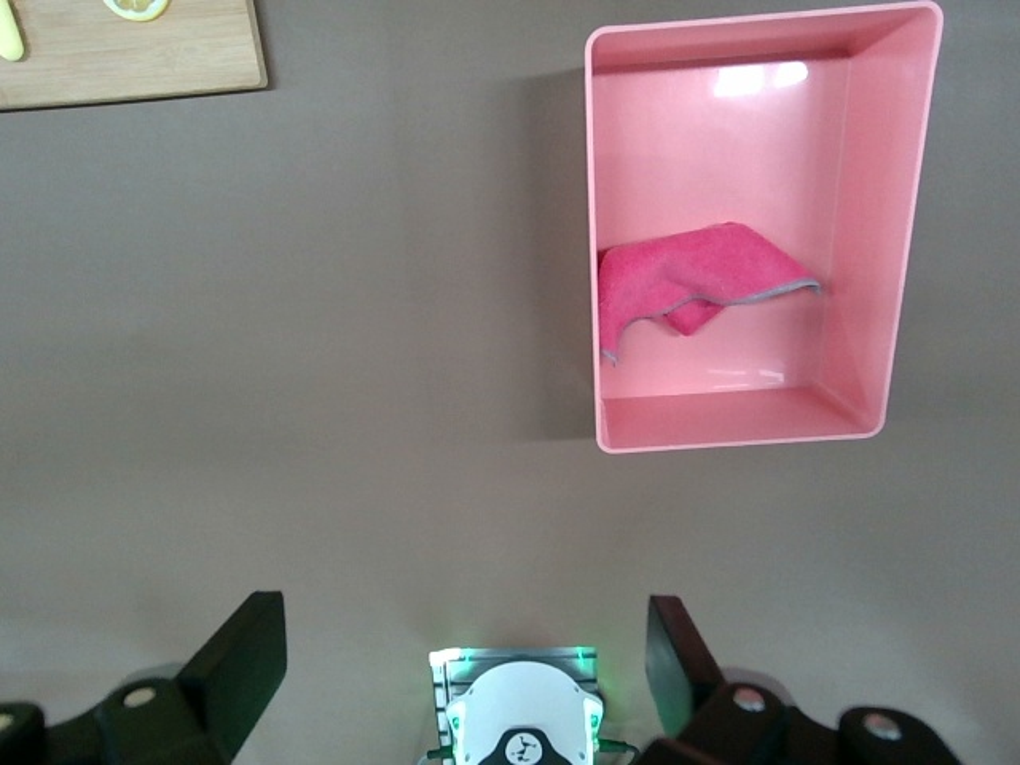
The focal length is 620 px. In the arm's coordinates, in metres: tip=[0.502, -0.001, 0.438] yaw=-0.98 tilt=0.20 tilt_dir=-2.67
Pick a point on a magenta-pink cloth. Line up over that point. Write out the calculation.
Magenta-pink cloth: pixel (681, 278)
Where the gripper would land: (508, 302)
Gap right in the image ≈ 0.148 m
Gap up in the image ≈ 0.030 m
Image right, in the arm's axes = (cos(yaw), sin(yaw)) = (cos(-0.98), sin(-0.98)) = (0.557, -0.830)
Image up, in the arm's axes = (-sin(yaw), cos(yaw)) = (0.830, 0.557)
Move = gap right × image right + gap up × image up = 0.148 × (0.557, -0.830) + 0.030 × (0.830, 0.557) = (0.107, -0.106) m
New position = tip + move = (0.502, -0.001) + (0.107, -0.106) = (0.609, -0.107) m
Distance to move = √(0.107² + (-0.106)²) = 0.151 m
Lined up before moving (within 0.02 m)? 0.151 ≥ 0.02, so no
